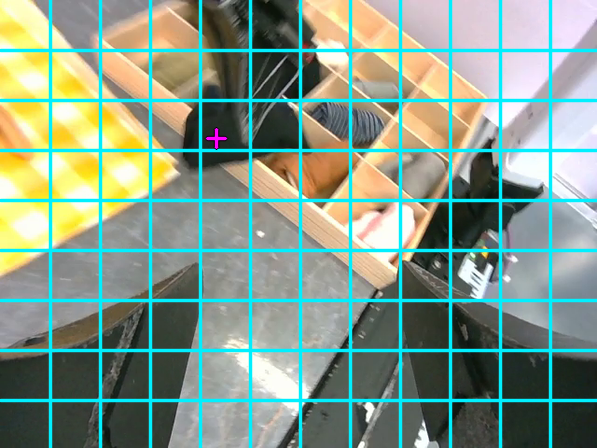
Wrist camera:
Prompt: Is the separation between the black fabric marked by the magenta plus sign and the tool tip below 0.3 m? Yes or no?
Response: Yes

